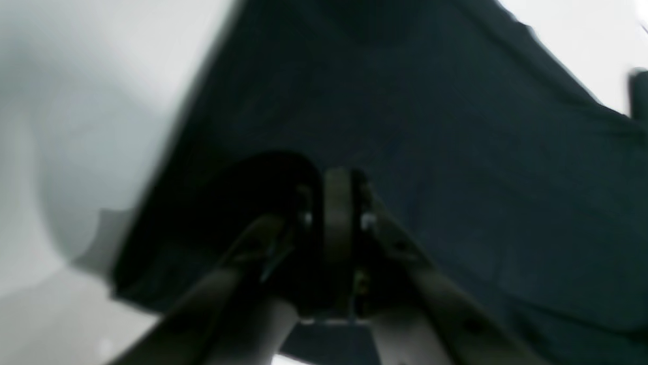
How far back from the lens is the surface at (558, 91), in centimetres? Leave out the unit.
33.4
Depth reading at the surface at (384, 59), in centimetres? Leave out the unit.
24.8
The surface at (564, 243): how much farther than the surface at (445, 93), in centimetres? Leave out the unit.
5.5
